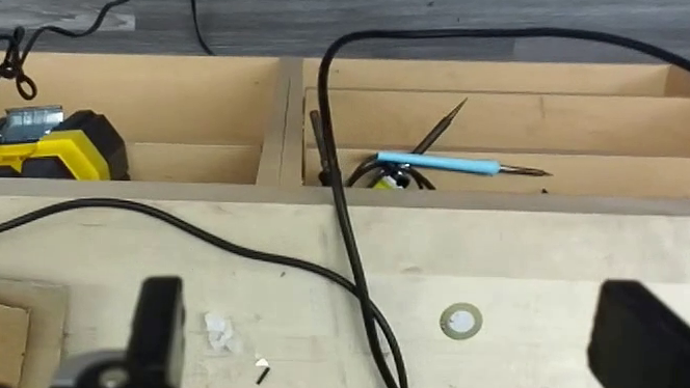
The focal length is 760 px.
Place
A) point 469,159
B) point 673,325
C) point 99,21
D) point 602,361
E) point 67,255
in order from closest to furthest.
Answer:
1. point 673,325
2. point 602,361
3. point 67,255
4. point 469,159
5. point 99,21

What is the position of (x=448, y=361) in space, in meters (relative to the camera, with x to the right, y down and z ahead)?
(0.067, 0.111, 0.510)

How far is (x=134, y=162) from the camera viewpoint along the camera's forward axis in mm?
788

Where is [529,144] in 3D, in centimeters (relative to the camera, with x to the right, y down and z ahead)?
(26.2, -7.0, 115.1)

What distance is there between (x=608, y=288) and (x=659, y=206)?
0.361 metres

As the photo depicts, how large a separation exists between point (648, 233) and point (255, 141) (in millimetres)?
860

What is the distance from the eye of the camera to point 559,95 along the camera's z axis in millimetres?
1138

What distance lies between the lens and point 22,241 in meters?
0.468

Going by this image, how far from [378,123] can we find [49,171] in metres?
0.606

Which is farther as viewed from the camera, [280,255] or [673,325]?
[280,255]

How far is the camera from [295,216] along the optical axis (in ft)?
1.552

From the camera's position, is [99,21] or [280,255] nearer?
[280,255]

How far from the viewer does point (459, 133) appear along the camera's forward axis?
1.141 m

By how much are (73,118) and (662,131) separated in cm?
84.0

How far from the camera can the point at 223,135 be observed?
1.278m

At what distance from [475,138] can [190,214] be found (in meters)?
0.736

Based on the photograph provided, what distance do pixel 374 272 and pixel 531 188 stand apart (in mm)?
376

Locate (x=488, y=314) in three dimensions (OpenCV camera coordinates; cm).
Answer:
(9.1, 7.8, 50.1)

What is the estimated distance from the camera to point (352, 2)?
54.12 inches

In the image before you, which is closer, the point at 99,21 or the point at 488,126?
the point at 488,126

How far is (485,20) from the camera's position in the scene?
1401mm

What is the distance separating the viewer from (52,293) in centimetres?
45.9

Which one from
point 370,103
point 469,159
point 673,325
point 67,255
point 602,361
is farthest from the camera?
point 370,103
